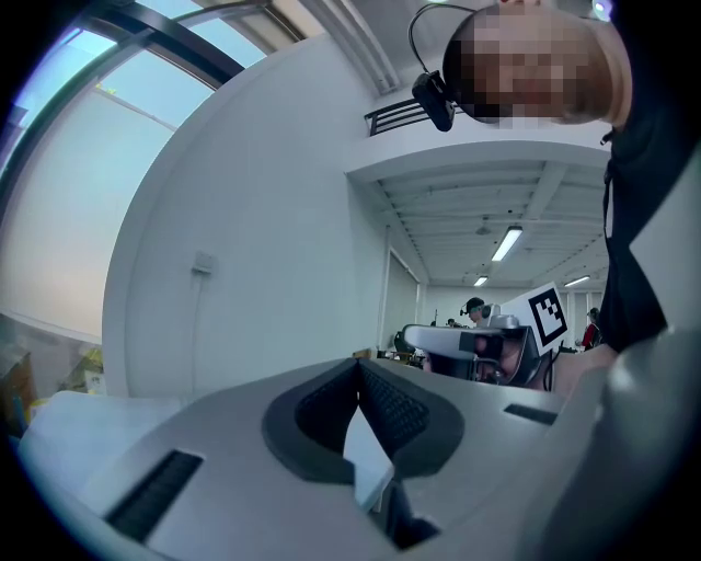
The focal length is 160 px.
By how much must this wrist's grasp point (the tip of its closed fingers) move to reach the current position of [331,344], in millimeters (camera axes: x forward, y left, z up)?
(1190, 188, -494)

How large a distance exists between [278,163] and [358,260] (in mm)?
1094

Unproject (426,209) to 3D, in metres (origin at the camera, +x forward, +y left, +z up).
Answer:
(2.106, -1.025, 0.958)

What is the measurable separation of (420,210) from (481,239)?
134.6 centimetres

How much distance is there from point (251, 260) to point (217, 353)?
0.472m

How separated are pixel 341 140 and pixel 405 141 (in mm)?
617

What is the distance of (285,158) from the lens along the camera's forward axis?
2.819 ft

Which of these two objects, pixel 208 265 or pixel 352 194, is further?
pixel 352 194

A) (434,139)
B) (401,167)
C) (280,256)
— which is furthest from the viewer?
(401,167)

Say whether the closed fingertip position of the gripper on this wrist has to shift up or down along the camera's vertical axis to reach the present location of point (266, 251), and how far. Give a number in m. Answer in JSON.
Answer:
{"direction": "up", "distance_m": 0.197}

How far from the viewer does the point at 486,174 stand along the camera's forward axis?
49.78 inches

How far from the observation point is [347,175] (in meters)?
1.451

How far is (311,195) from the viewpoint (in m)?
1.079

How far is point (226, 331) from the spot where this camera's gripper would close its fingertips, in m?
0.813

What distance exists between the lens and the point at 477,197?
1.616m

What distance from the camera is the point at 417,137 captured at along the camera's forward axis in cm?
110.2

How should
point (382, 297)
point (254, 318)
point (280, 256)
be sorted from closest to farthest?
point (254, 318) < point (280, 256) < point (382, 297)

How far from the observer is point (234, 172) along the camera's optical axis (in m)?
0.621

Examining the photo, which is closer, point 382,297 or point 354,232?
point 354,232

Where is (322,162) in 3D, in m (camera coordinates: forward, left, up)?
(1.147, 0.243, 0.919)

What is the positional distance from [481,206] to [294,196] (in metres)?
2.209

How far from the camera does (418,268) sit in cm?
417.1

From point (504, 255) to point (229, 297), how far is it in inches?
140.16

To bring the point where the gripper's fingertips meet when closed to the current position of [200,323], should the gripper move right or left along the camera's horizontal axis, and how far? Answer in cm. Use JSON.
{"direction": "left", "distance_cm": 64.9}

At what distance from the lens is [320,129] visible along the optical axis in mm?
1087

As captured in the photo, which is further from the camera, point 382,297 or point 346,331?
point 382,297

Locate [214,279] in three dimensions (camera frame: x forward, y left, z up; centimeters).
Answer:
(59.5, 60.4, -0.7)
